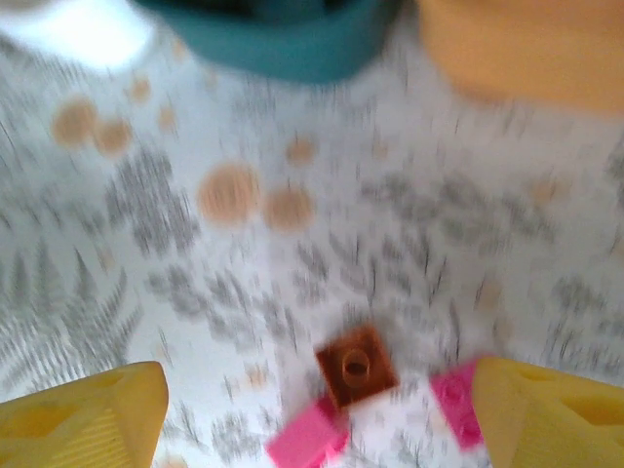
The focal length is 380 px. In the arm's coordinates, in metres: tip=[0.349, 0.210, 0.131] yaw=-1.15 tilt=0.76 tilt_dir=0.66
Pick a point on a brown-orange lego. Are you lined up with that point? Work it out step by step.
Brown-orange lego: pixel (356, 366)
Spot straight below the gripper: (361, 365)
Gap right in the image ≈ -0.003 m
Gap up in the image ≈ -0.001 m
Image right, in the arm's axes = (cos(yaw), sin(yaw)) = (cos(-1.15), sin(-1.15)) = (0.408, -0.913)
Image up, in the arm's axes = (-sin(yaw), cos(yaw)) = (0.913, 0.408)
Move = gap right × image right + gap up × image up = -0.003 × (0.408, -0.913) + (-0.001) × (0.913, 0.408) = (-0.002, 0.002) m
Target = tip + move = (0.349, 0.210) + (-0.002, 0.002) = (0.347, 0.212) m
Length of the move = √((-0.002)² + 0.002²) = 0.003 m
Lined up (within 0.02 m)? 0.003 < 0.02, so yes
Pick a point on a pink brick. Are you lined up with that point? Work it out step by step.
Pink brick: pixel (451, 387)
Spot straight below the gripper: (361, 365)
Gap right in the image ≈ 0.039 m
Gap up in the image ≈ -0.010 m
Image right, in the arm's axes = (cos(yaw), sin(yaw)) = (cos(-1.15), sin(-1.15)) = (0.408, -0.913)
Image up, in the arm's axes = (-sin(yaw), cos(yaw)) = (0.913, 0.408)
Move = gap right × image right + gap up × image up = 0.039 × (0.408, -0.913) + (-0.010) × (0.913, 0.408) = (0.007, -0.040) m
Target = tip + move = (0.349, 0.210) + (0.007, -0.040) = (0.356, 0.170) m
Length of the move = √(0.007² + (-0.040)²) = 0.041 m
Lined up (within 0.02 m)? 0.041 ≥ 0.02, so no
